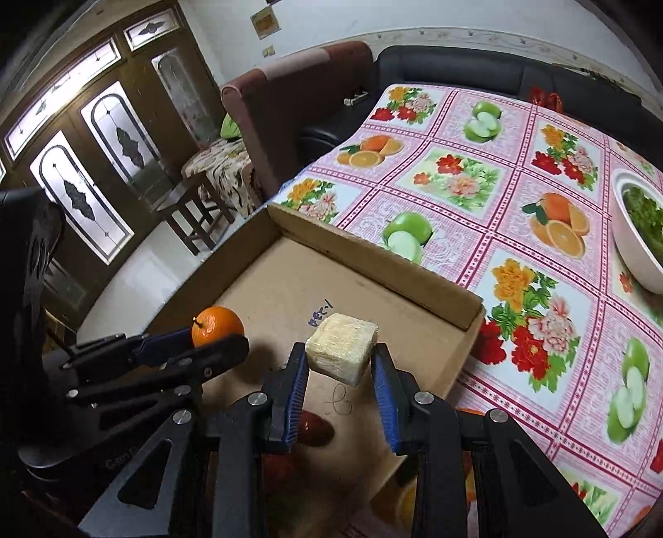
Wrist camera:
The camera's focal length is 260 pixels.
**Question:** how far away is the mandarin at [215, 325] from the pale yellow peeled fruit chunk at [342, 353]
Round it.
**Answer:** 9 cm

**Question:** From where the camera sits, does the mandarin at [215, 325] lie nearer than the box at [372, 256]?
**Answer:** yes

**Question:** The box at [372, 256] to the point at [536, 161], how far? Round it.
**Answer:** 26 cm

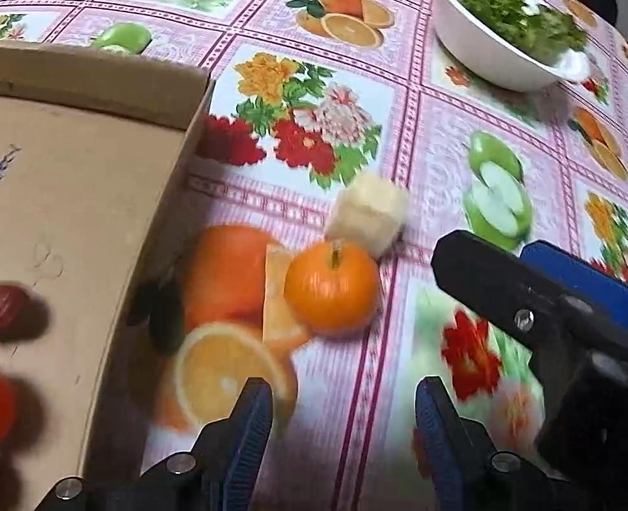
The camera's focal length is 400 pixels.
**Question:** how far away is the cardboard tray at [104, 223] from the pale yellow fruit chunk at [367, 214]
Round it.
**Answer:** 11 cm

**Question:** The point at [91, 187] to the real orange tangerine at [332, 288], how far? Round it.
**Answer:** 12 cm

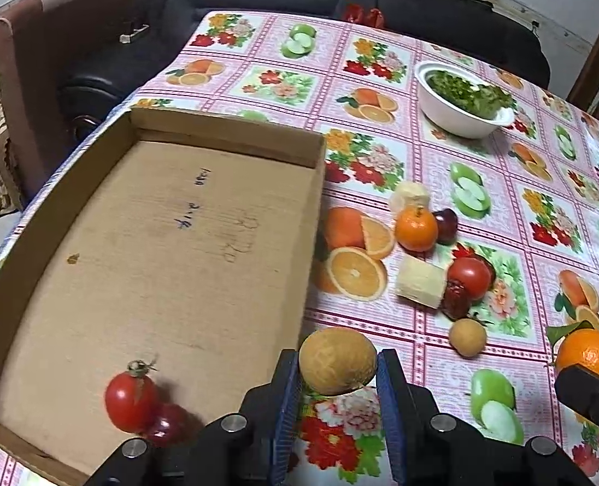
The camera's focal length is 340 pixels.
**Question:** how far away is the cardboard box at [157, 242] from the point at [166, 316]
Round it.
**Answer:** 6 cm

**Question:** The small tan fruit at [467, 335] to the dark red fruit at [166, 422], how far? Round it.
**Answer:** 19 cm

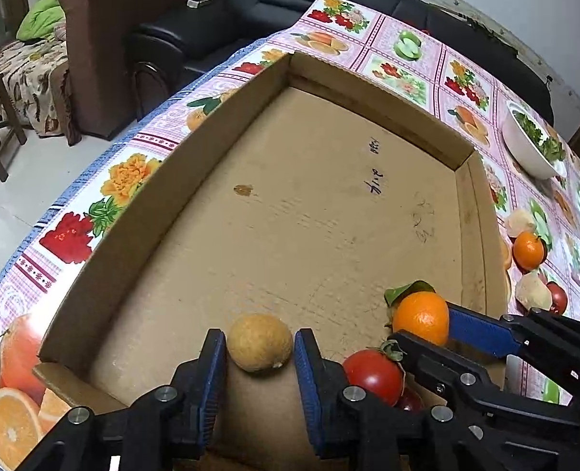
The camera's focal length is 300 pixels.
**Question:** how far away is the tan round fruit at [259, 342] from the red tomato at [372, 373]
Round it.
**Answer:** 5 cm

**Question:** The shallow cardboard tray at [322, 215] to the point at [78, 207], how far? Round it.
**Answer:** 15 cm

